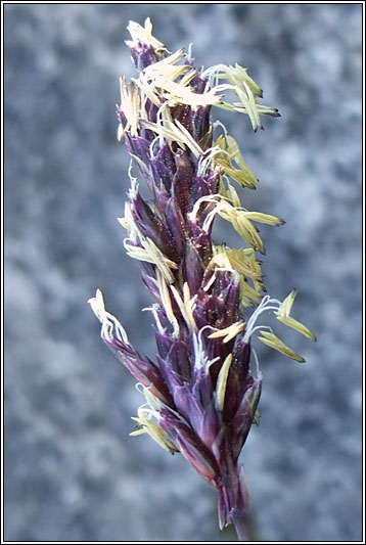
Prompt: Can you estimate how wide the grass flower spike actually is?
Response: Approx. 8 millimeters

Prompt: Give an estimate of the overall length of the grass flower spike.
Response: Approx. 23 millimeters

